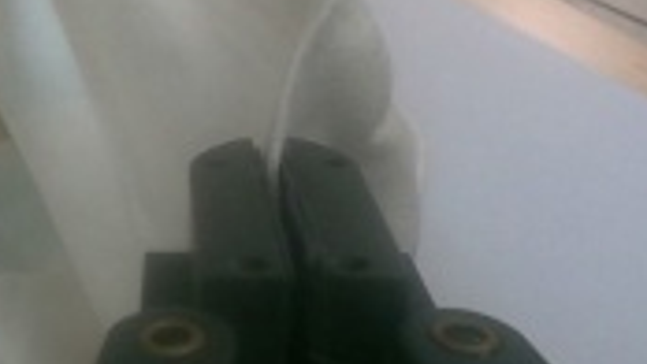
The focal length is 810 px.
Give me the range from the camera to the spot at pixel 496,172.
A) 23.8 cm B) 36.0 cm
B)

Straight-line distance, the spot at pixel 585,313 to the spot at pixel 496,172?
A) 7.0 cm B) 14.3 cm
A)

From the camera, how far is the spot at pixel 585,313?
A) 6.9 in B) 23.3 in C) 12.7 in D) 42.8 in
C)

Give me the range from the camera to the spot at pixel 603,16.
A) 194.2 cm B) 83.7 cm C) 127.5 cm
A)

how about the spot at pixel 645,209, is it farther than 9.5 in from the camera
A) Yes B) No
A)

